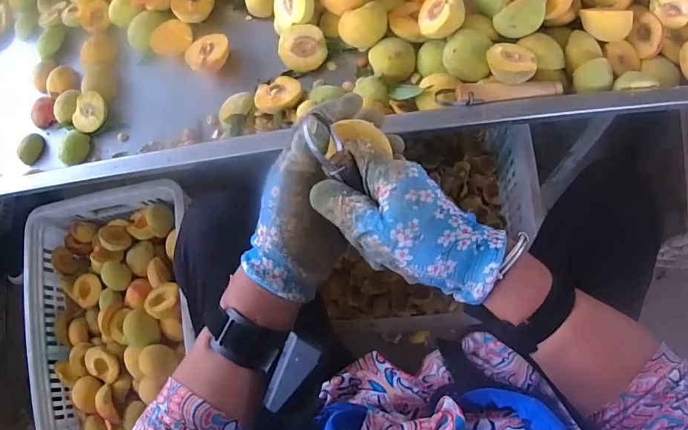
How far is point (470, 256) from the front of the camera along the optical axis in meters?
0.292

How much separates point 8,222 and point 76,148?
0.695m

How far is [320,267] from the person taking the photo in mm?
358

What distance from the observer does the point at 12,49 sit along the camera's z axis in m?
0.681

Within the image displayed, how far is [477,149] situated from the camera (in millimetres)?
832

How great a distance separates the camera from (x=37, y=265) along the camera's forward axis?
706 millimetres

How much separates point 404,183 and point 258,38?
14.98 inches

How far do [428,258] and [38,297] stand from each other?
739 millimetres

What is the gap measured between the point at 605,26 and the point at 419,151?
1.485 feet

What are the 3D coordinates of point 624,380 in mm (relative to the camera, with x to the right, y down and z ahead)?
(203, 124, 273)

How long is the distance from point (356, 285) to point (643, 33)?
537mm

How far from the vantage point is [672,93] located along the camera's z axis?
40.7 centimetres

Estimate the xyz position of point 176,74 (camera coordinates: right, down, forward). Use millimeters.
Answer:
(-230, -190, 581)

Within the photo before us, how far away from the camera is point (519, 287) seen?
289 millimetres

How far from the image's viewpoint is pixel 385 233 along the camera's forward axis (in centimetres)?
29.1

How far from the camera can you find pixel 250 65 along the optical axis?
1.830 feet

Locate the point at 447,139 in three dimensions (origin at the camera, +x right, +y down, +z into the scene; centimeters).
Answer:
(19.3, -14.0, 83.6)
